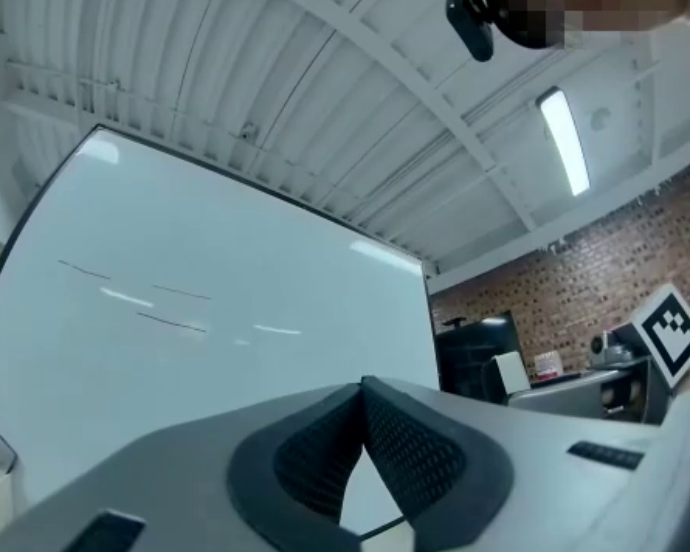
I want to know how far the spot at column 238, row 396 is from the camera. From where the picture was taken, the spot at column 238, row 396 is about 15.3 in away.
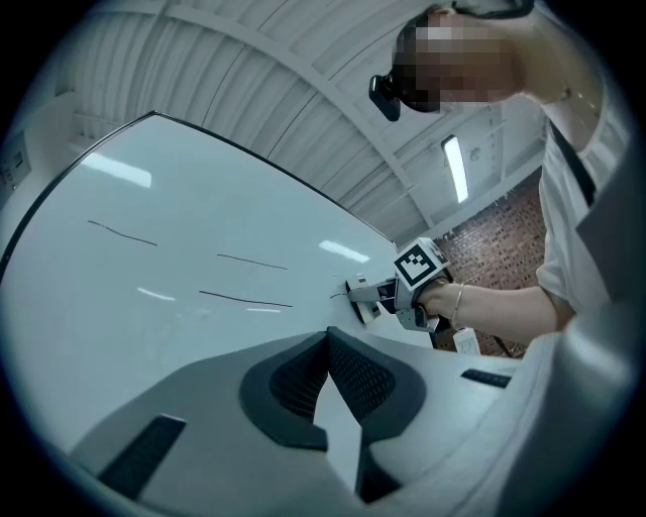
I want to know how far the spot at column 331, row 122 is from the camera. From where the picture was taken, the spot at column 331, row 122 is about 42.4 in away.
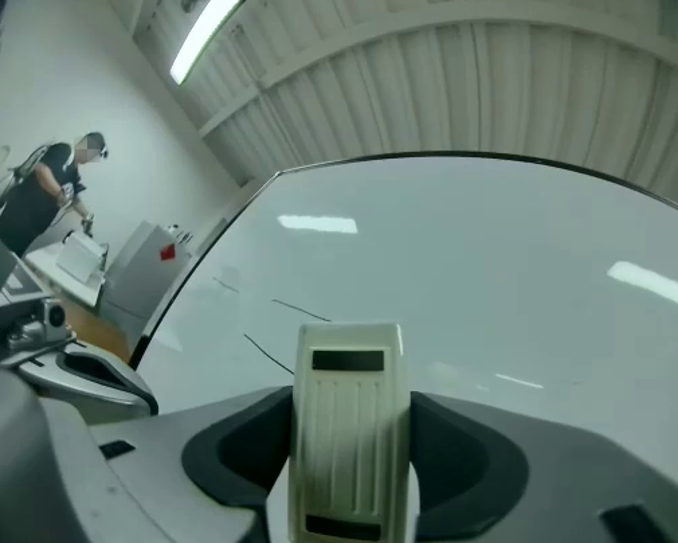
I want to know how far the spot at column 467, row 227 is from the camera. From where the picture was taken, the spot at column 467, row 227 is about 7.7 in away.
